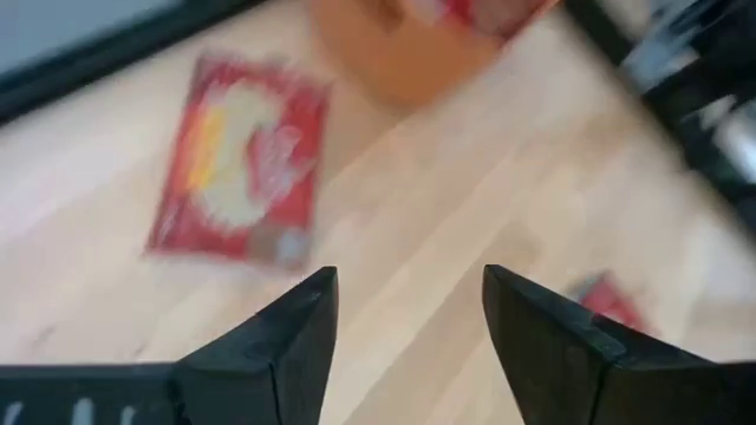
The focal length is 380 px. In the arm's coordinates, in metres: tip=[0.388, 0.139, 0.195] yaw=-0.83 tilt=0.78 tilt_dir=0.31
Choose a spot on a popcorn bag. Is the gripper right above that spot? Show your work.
Popcorn bag: pixel (234, 213)
Going straight down, the gripper lands at: (295, 325)
Offset right in the image ≈ -0.052 m
Offset up in the image ≈ 0.076 m
Image right, in the arm's axes = (cos(yaw), sin(yaw)) = (cos(-0.83), sin(-0.83)) = (0.675, -0.738)
Image up, in the arm's axes = (-sin(yaw), cos(yaw)) = (0.738, 0.675)
Move = offset right × image right + offset up × image up = -0.052 × (0.675, -0.738) + 0.076 × (0.738, 0.675) = (0.021, 0.090) m
Target = tip + move = (0.388, 0.139) + (0.021, 0.090) = (0.409, 0.229) m
Distance to move = √(0.021² + 0.090²) = 0.092 m
Lined up (within 0.02 m)? 0.092 ≥ 0.02, so no
